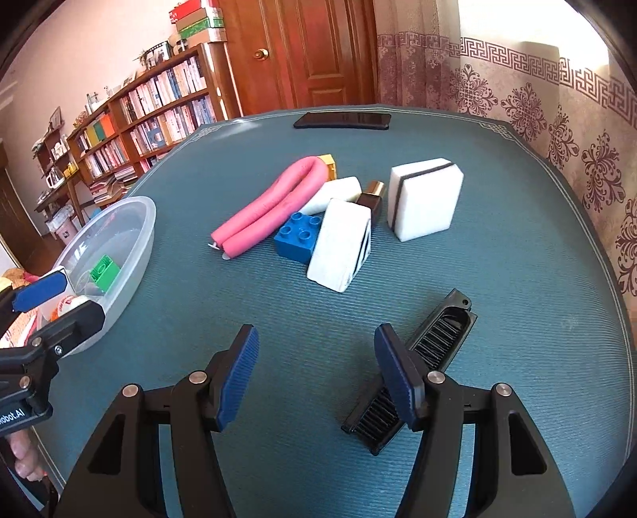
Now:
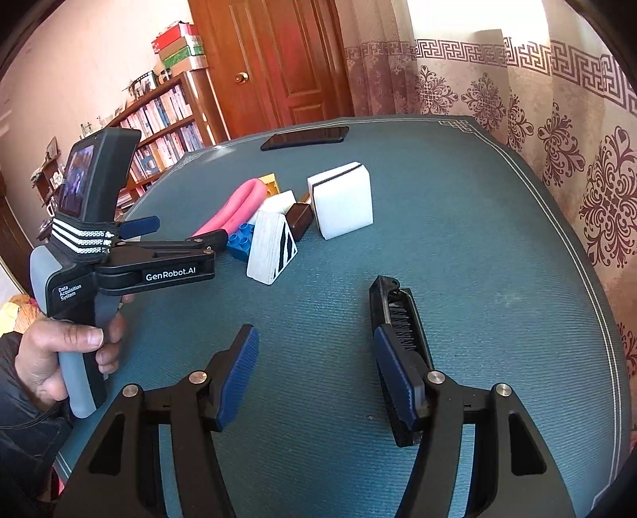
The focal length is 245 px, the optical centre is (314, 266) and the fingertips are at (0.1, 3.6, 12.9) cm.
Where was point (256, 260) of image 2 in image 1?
[324, 260]
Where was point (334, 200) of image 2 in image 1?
[421, 197]
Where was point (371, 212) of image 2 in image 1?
[451, 216]
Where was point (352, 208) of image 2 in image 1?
[434, 209]
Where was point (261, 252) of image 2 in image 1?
[332, 251]
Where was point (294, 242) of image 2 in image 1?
[369, 242]
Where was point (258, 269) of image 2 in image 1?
[327, 271]
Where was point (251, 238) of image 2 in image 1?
[317, 232]
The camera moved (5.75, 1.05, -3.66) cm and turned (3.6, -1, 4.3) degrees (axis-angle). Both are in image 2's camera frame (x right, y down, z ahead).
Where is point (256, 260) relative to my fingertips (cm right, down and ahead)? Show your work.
Same point in image 1: (324, 260)
Lens distortion: small
Without the rotation = (324, 260) rotated by (-3.6, 1, -4.3) degrees = (328, 274)
Disparity in x = 328 - 256 = 72 px
Pixels from centre = 328 - 314 = 14 px
Depth = (focal length * move right - pixels from centre * move ahead) / disparity = (245 * 5.75 - 14 * (-3.66)) / 72 = (1408.75 - (-51.24)) / 72 = 1459.99 / 72 = 20.3 cm
Right of the camera = (x - centre x) * depth / focal length = (256 - 314) * 20.3 / 245 = -4.8 cm
Down from the camera = (y - centre y) * depth / focal length = (260 - 266) * 20.3 / 245 = -0.5 cm
From the fingertips = (right, down, depth) - fingertips = (-4.8, -0.5, 20.3) - (0.1, 3.6, 12.9) = (-4.9, -4.1, 7.4) cm
Between the fingers? no
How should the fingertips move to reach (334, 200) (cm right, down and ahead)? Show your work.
Same point in image 1: (421, 197)
Lens distortion: too large to triangulate
Depth ~ 18.9 cm
Right of the camera = (x - centre x) * depth / focal length = (334 - 314) * 18.9 / 245 = 1.5 cm
Down from the camera = (y - centre y) * depth / focal length = (200 - 266) * 18.9 / 245 = -5.1 cm
From the fingertips = (right, down, depth) - fingertips = (1.5, -5.1, 18.9) - (0.1, 3.6, 12.9) = (1.4, -8.7, 6.0) cm
Between the fingers? no
